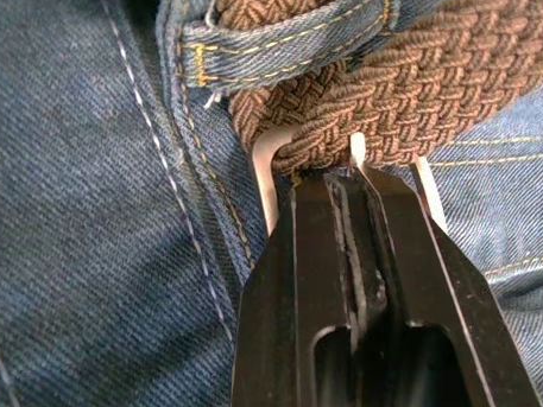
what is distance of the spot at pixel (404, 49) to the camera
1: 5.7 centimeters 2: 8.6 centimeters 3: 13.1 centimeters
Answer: 2: 8.6 centimeters
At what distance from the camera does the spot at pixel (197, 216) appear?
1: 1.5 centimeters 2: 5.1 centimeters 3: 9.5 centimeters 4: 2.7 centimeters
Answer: 3: 9.5 centimeters
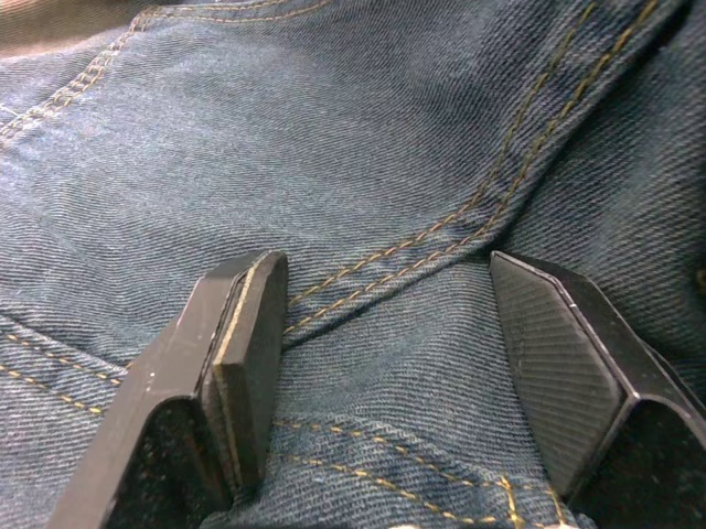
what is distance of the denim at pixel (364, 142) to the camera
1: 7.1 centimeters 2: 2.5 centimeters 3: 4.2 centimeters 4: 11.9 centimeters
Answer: 4: 11.9 centimeters
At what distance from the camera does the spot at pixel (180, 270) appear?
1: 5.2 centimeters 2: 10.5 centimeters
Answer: 2: 10.5 centimeters
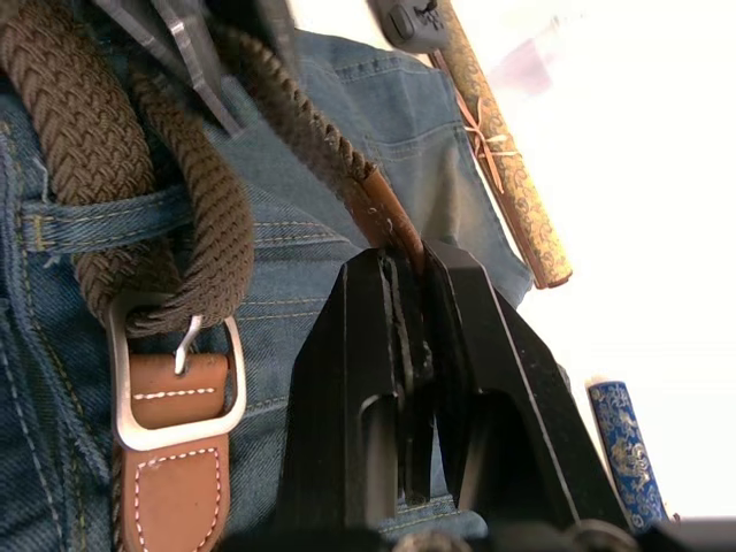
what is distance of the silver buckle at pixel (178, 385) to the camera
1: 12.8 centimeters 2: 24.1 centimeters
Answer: 1: 12.8 centimeters
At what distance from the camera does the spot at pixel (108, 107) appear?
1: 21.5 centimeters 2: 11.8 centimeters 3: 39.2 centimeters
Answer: 2: 11.8 centimeters
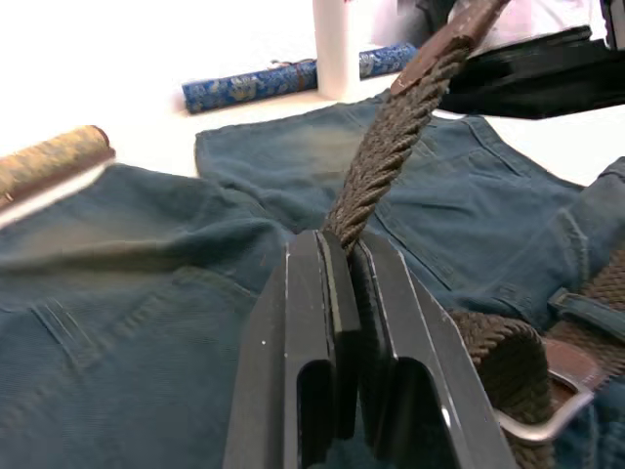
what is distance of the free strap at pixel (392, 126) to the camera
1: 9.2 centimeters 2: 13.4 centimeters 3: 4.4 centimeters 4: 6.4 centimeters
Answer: 1: 9.2 centimeters
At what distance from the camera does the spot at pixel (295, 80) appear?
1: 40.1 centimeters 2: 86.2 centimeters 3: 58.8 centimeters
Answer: 3: 58.8 centimeters
